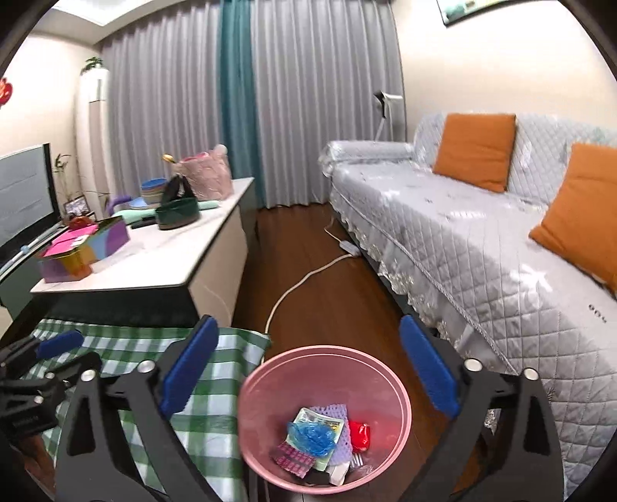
Query: What's the range from the camera to the spot at pixel 406,404?
Options: 10.2 inches | 22.0 inches | 4.7 inches
Result: 10.2 inches
Query: is the spot at pixel 319,373 closer than 6 inches to the camera
Options: Yes | No
Result: No
Query: The spot at pixel 466,182 is how far from the camera?
Options: 56.9 inches | 36.9 inches
Result: 36.9 inches
Query: Checking: how far is the spot at pixel 489,172 from my camera right now?
Options: 68.0 inches | 31.3 inches
Result: 31.3 inches
